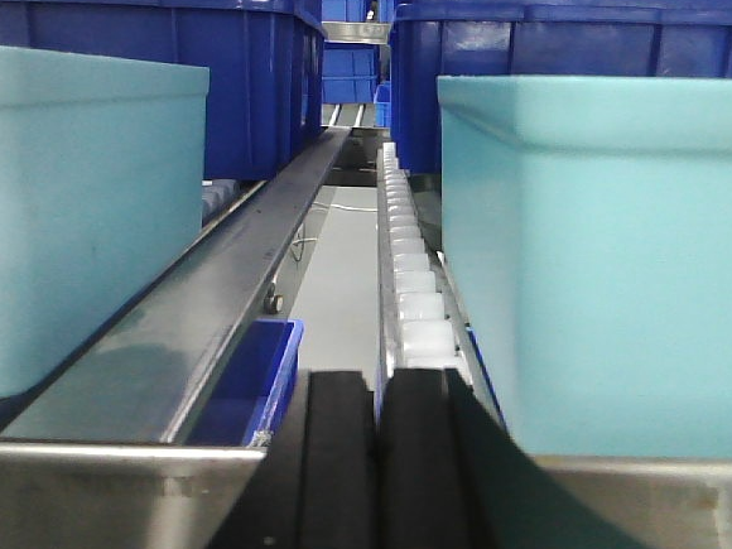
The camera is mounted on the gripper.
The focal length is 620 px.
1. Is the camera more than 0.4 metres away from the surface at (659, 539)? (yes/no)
No
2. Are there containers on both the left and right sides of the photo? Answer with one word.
Yes
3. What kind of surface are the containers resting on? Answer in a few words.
A metal rack with rollers
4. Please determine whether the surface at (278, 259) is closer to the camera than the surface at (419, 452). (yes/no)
No
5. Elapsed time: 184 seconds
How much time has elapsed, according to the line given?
The elapsed time is 184 seconds.
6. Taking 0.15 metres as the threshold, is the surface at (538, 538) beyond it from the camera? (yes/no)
No
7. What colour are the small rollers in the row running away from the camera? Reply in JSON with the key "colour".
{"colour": "white"}
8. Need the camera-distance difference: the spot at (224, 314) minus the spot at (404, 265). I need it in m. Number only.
-0.109
